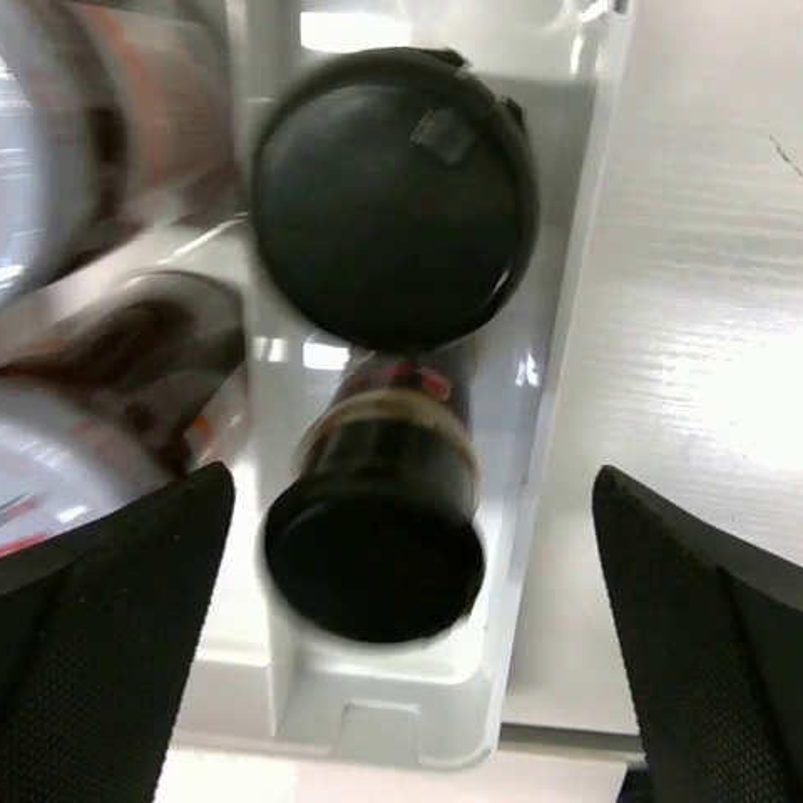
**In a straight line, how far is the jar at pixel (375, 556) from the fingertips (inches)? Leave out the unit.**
1.8

